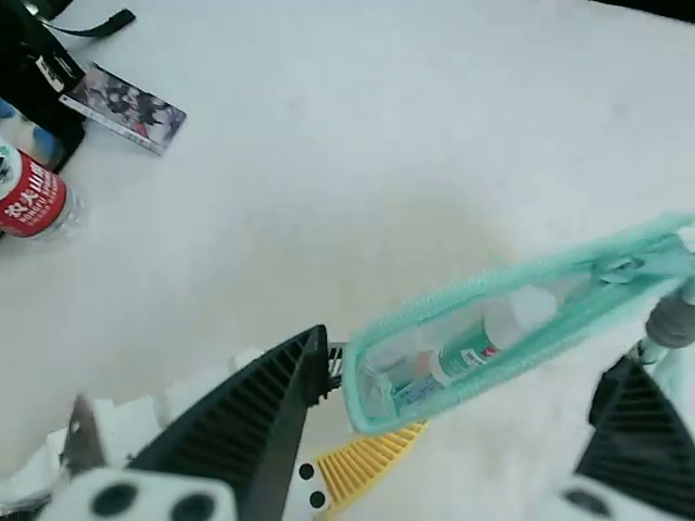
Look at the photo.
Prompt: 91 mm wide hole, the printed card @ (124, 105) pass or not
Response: yes

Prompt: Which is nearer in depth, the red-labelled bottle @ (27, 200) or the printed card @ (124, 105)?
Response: the red-labelled bottle

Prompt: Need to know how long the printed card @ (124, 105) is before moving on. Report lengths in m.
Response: ~0.099 m

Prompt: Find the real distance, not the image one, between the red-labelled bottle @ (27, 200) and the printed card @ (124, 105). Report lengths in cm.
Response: ~12.5 cm

